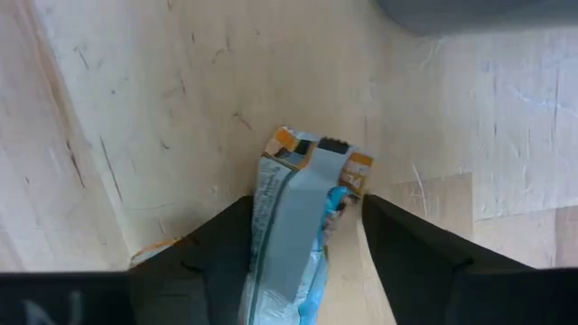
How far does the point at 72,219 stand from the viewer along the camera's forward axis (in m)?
0.105

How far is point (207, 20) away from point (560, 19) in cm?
10.1

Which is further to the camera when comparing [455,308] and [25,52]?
[25,52]

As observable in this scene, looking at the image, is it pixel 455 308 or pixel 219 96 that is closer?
pixel 455 308

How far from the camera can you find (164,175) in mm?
99

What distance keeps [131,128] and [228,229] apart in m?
0.049

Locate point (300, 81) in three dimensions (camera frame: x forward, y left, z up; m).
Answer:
(0.090, -0.004, 0.024)

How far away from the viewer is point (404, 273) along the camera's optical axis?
0.260 ft

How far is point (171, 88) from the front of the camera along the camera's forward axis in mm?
91

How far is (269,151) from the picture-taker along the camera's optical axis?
0.093 meters

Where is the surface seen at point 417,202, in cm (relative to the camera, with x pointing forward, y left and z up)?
(10.0, -4.5, -1.5)

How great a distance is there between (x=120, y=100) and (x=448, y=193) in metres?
0.112

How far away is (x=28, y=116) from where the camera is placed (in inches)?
3.72

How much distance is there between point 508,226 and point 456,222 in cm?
1.8

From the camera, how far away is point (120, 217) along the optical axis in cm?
10.4

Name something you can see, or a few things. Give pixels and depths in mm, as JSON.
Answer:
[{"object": "light-blue shiny wrapped granola bar", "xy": [298, 208], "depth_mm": 86}]

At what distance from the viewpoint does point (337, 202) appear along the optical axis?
0.291 feet
